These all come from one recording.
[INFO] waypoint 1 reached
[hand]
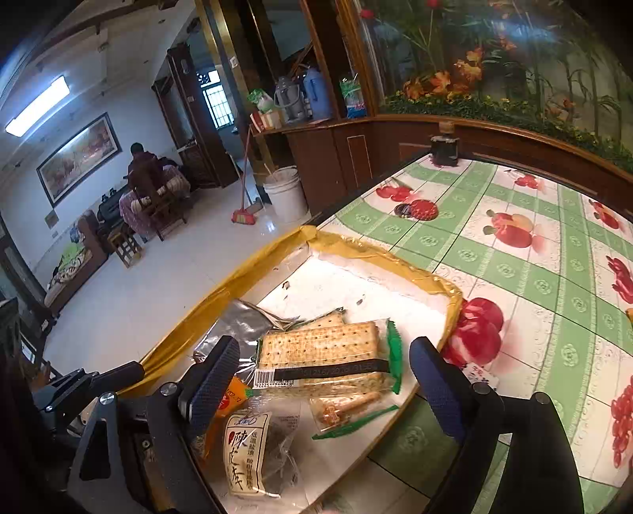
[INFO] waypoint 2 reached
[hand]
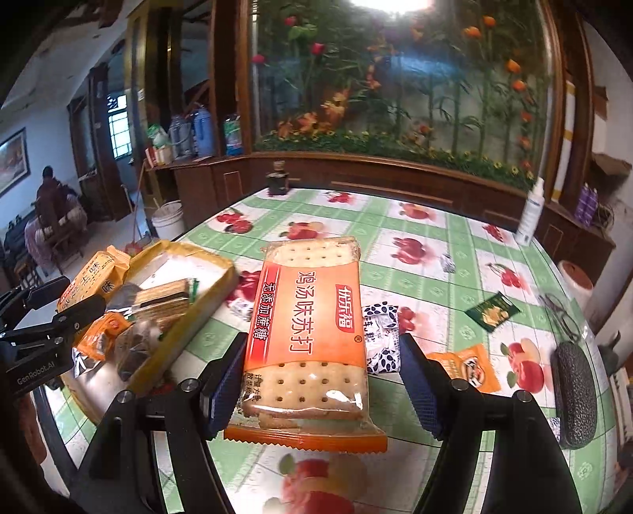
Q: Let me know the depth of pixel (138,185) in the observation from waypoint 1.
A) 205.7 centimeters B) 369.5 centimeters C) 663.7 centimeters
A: A
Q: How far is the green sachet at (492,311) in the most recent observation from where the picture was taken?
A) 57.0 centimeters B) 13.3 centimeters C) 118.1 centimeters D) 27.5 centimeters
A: D
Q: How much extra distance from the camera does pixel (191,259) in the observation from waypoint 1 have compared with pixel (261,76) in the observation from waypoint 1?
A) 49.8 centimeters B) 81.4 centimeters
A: A
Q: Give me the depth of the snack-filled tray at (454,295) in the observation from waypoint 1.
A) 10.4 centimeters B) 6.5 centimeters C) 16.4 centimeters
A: C
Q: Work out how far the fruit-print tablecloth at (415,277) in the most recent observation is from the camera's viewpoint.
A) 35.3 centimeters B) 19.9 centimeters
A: A
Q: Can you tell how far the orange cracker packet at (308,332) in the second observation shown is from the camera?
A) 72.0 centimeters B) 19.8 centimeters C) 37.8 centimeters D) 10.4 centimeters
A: D
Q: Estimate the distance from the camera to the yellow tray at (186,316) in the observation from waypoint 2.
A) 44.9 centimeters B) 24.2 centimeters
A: B
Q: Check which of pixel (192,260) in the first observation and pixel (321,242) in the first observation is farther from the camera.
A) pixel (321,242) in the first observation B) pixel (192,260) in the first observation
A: B
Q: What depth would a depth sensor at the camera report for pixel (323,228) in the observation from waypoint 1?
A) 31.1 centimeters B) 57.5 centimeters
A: A
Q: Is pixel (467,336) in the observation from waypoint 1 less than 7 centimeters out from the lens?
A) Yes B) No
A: B
